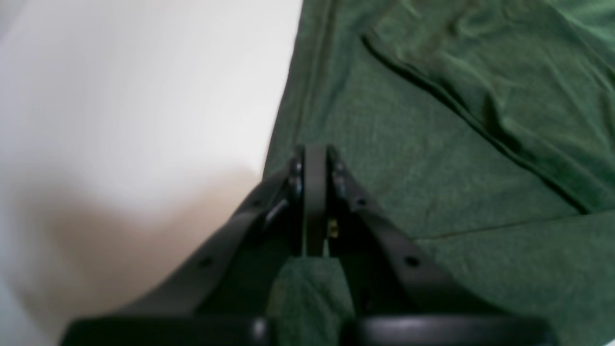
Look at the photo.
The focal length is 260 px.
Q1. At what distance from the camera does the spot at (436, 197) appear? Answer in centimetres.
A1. About 15.8 cm

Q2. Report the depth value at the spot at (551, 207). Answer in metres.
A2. About 0.154 m

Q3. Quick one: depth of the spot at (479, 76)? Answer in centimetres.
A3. About 17.7 cm

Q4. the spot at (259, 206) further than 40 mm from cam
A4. Yes

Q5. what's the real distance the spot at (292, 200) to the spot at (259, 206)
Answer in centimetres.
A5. About 1.4 cm

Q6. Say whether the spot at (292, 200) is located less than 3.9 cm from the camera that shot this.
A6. No

